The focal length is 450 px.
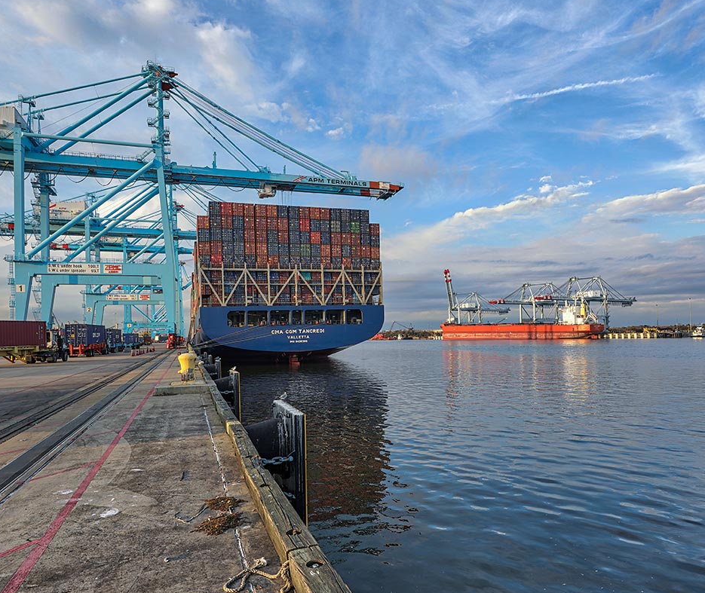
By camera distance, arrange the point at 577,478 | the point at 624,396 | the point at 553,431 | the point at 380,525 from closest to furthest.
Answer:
1. the point at 380,525
2. the point at 577,478
3. the point at 553,431
4. the point at 624,396

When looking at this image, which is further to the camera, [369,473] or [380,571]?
[369,473]

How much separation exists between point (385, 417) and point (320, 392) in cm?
742

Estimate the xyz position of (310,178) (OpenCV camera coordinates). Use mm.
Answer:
(-4255, -11921, 45291)

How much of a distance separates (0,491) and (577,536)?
30.0 ft

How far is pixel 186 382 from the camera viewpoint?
687 inches

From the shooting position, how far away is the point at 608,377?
3315cm

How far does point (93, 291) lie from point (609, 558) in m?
87.1

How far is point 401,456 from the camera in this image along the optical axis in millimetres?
12773

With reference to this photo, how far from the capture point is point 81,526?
5.11 metres

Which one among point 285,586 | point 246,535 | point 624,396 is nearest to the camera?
point 285,586

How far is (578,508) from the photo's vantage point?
8.94 meters

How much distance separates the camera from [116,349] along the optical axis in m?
66.6

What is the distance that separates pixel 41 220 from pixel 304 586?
180ft

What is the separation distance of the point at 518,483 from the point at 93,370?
28.9m

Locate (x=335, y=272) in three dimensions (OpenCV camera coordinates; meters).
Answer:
(-1.61, -2.23, 41.59)

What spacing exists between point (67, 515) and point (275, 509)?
270cm

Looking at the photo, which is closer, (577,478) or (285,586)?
(285,586)

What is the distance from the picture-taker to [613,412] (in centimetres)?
1906

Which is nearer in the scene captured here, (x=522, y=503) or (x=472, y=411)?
(x=522, y=503)

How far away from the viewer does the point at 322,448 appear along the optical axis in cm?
1350

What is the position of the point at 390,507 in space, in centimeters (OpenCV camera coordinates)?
(78, 428, 912)

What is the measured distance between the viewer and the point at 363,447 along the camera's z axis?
1375 centimetres
